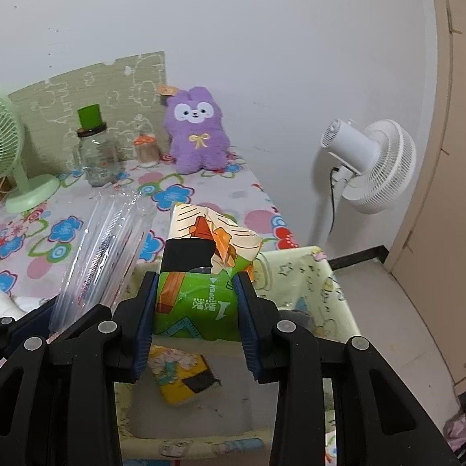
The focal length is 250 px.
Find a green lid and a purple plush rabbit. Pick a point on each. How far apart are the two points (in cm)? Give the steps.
Green lid: at (90, 114), depth ≈ 47.4 cm
Purple plush rabbit: at (192, 120), depth ≈ 53.2 cm
Offset in the image plane ≈ 21.8 cm
Depth offset = 53.2 - 47.4 = 5.8 cm
Distance = sqrt(offset in the image plane^2 + depth offset^2) = sqrt(21.8^2 + 5.8^2) = 22.6 cm
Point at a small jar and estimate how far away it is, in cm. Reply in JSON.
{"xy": [147, 151], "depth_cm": 58.7}
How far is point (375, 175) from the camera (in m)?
0.519
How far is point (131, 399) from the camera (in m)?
0.178
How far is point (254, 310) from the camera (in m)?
0.087
